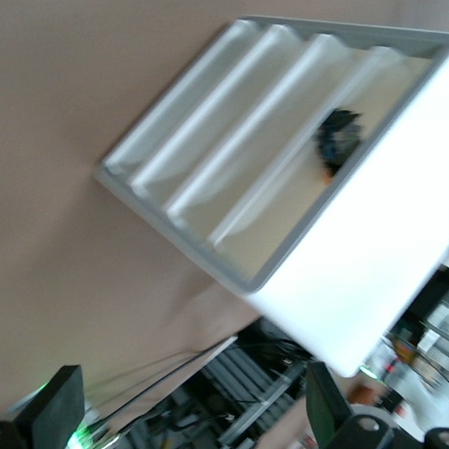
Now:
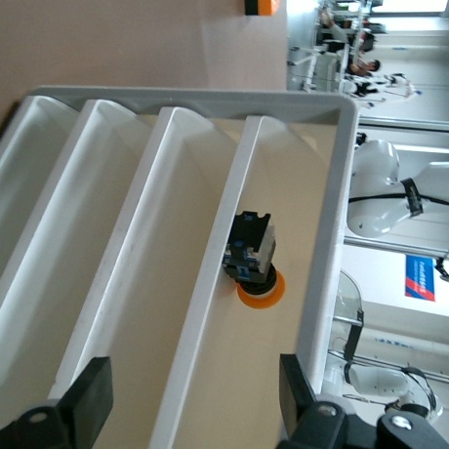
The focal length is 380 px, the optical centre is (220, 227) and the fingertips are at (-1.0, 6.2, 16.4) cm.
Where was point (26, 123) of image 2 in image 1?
[228, 36]
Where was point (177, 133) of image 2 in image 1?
[322, 54]
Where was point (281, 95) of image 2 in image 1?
[402, 30]
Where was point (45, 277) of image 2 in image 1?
[206, 129]
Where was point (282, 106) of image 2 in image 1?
[401, 39]
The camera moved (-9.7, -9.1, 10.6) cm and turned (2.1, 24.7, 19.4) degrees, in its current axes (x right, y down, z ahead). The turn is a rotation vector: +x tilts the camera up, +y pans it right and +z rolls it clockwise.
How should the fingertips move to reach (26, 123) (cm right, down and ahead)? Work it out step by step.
Match in image 1: (228, 36)
Lens distortion: small
Without the rotation = (228, 36) rotated by (-2.1, -24.7, -19.4) degrees = (-13, 69)
Disparity in y = 69 - 123 = -54 px
Pixels from centre = 69 - 227 = -158 px
Depth = (focal length * move down - pixels from centre * move ahead) / disparity = (380 * (-9.1) - (-158) * 10.6) / (-54) = (-3458 - (-1674.8)) / (-54) = -1783.2 / (-54) = 33.0 cm
Right of the camera ≈ -17.0 cm
Down from the camera ≈ -9.2 cm
Offset = (right, down, depth) - fingertips = (-17.0, -9.2, 33.0) - (-1.0, 6.2, 16.4) = (-16.0, -15.4, 16.6) cm
Between the fingers? no
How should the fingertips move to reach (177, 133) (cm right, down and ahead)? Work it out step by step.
Match in image 1: (322, 54)
Lens distortion: small
Without the rotation = (322, 54) rotated by (-2.1, -24.7, -19.4) degrees = (97, 73)
Disparity in x = 97 - 177 = -80 px
Pixels from centre = 97 - 220 = -123 px
Depth = (focal length * move right - pixels from centre * move ahead) / disparity = (380 * (-9.7) - (-123) * 10.6) / (-80) = (-3686 - (-1303.8)) / (-80) = -2382.2 / (-80) = 29.8 cm
Right of the camera = (x - centre x) * depth / focal length = (177 - 220) * 29.8 / 380 = -3.4 cm
Down from the camera = (y - centre y) * depth / focal length = (133 - 227) * 29.8 / 380 = -7.4 cm
Offset = (right, down, depth) - fingertips = (-3.4, -7.4, 29.8) - (-1.0, 6.2, 16.4) = (-2.4, -13.6, 13.4) cm
Between the fingers? no
